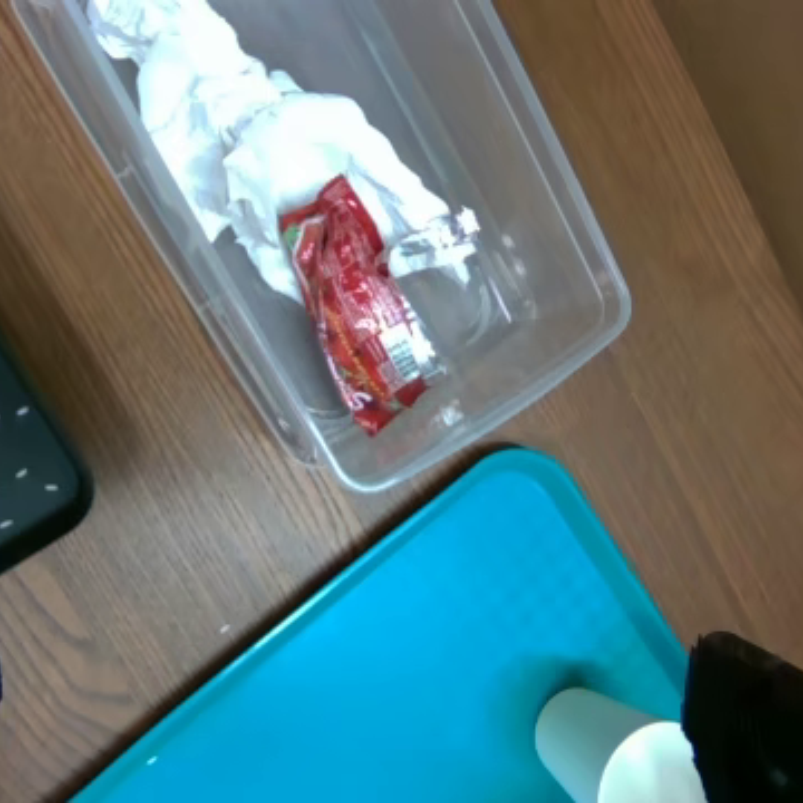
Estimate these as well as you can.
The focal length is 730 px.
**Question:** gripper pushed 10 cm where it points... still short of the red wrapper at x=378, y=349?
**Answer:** yes

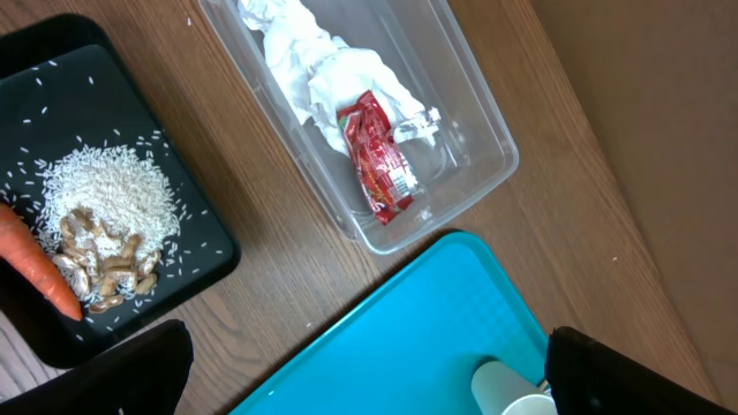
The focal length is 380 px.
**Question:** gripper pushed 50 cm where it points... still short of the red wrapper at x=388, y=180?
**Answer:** no

